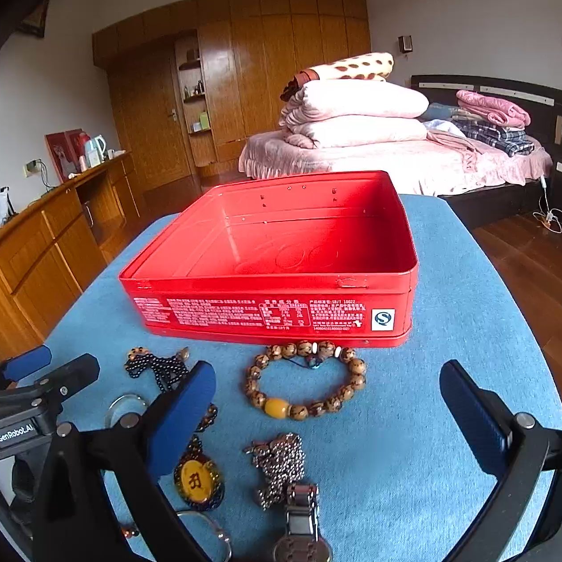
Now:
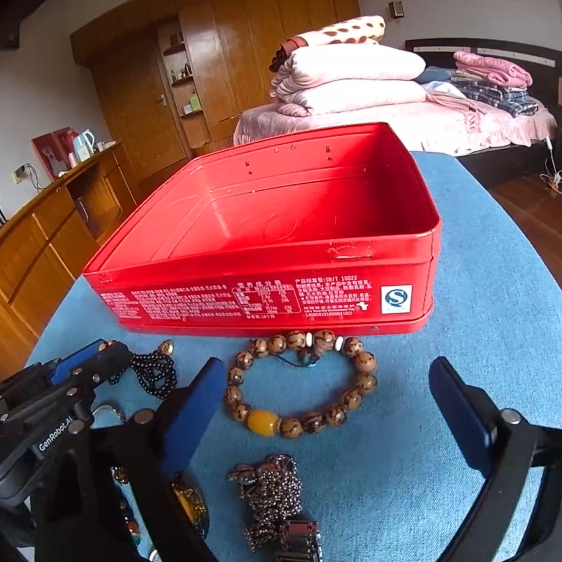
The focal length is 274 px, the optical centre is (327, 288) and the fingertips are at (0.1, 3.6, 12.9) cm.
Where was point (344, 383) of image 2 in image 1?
[341, 381]
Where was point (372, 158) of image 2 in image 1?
[371, 201]
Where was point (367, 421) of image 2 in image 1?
[358, 409]
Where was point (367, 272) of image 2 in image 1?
[362, 298]
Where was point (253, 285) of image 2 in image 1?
[276, 302]
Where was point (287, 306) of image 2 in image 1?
[300, 321]
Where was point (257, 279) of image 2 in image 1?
[279, 298]
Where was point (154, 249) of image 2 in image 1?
[177, 264]
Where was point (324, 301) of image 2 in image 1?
[329, 318]
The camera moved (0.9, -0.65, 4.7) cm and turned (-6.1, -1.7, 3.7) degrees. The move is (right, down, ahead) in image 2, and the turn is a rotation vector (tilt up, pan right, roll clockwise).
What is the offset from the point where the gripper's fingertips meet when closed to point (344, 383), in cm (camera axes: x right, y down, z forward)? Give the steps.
Match in image 1: (341, 381)
Lens distortion: small
With the camera's turn undone = (341, 381) rotated by (6.1, 1.7, -3.7) degrees = (354, 348)
Parallax in y = 348 - 383 = -35 px
Pixels from centre = 348 - 288 = 60 px
Depth = (focal length · move down - pixels from centre · move ahead) / parallax = (274 · (-0.65) - 60 · 4.7) / (-35) = (-178.1 - 282) / (-35) = -460.1 / (-35) = 13.1 cm
Right of the camera ≈ 0.8 cm
Down from the camera ≈ 4.7 cm
Offset = (right, down, depth) - fingertips = (0.8, 4.7, 13.1) - (0.1, 3.6, 12.9) = (0.7, 1.1, 0.2) cm
Between the fingers? maybe
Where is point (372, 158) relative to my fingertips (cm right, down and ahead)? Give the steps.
Match in image 1: (371, 201)
Lens distortion: too large to triangulate
Depth by eye ≈ 28.7 cm
Right of the camera ≈ 5.2 cm
Down from the camera ≈ -15.1 cm
Offset = (right, down, depth) - fingertips = (5.2, -15.1, 28.7) - (0.1, 3.6, 12.9) = (5.1, -18.7, 15.8) cm
Between the fingers? no
